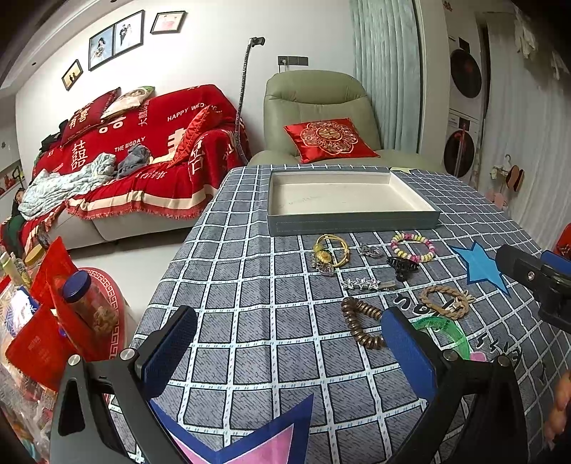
Query: Depth of point (248,187) from the viewer?
Result: I'd estimate 47.0 centimetres.
Query: how far between point (165,116) and point (317,77)
Result: The distance is about 113.2 centimetres.
Query: What depth would a depth sensor at the camera report for point (165,116)?
Result: The depth is 125.1 centimetres.
Query: How far away from the viewer does point (317,77) sit?
Result: Looks like 116.2 centimetres.
Query: Please compare point (132,111) and point (150,213) and say which is nearer to the camera.
Result: The nearer one is point (150,213).
